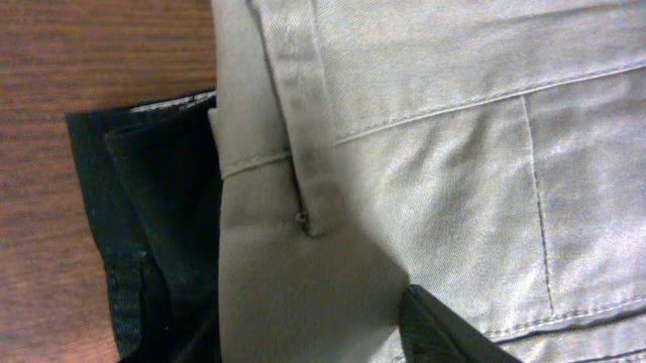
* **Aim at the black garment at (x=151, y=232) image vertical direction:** up
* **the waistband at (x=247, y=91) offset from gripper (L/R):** 0.019m to the left
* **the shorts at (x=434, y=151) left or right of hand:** right
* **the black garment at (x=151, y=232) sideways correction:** 0.047m to the left
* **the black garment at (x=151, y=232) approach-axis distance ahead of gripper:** 0.005m
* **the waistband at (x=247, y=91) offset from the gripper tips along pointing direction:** 0.014m
